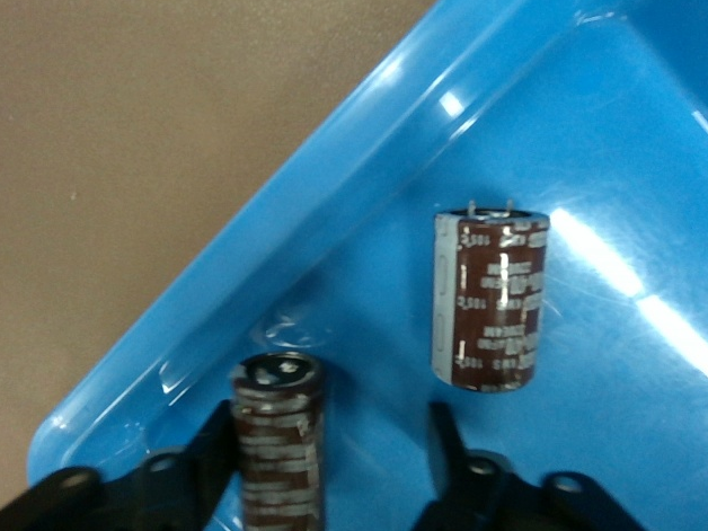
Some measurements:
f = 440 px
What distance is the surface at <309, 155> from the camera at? about 10.4cm
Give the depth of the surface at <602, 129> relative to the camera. about 12.0cm
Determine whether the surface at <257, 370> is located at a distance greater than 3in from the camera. yes
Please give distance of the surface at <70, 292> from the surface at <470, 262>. about 14.3cm
